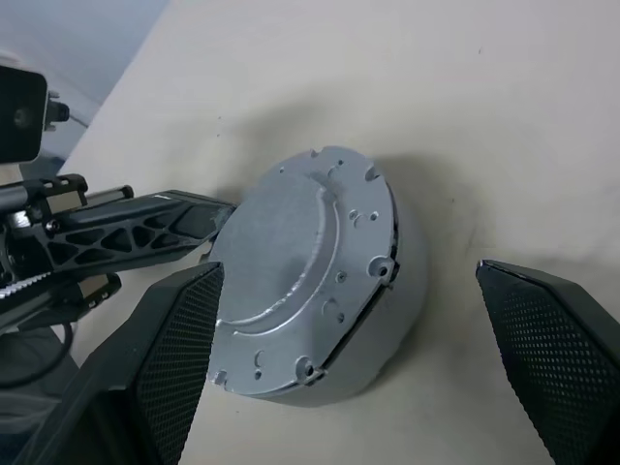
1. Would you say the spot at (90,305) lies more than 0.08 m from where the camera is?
Yes
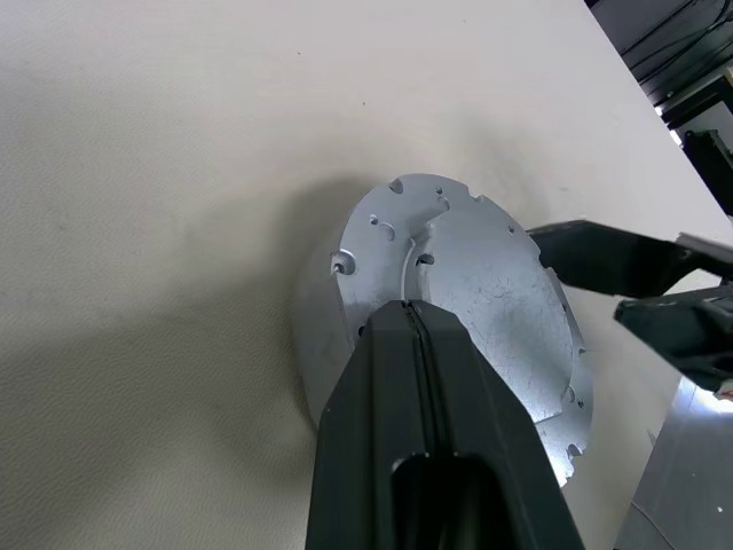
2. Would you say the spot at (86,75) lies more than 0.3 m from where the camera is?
No
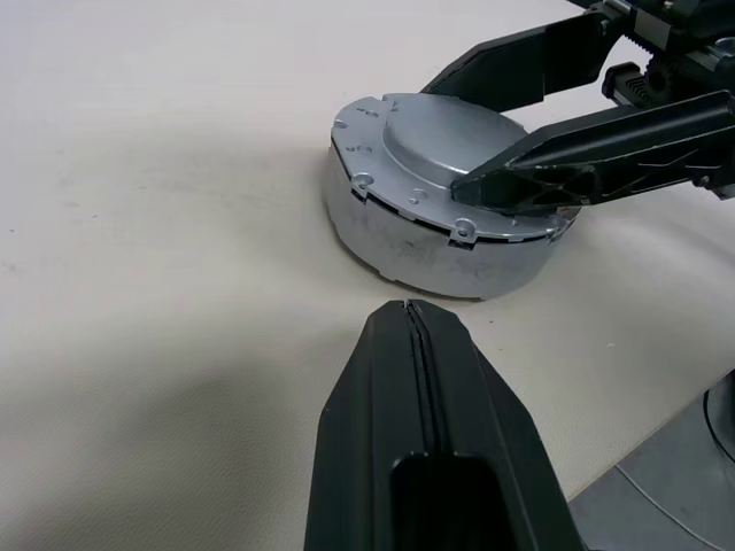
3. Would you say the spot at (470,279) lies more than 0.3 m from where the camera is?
No
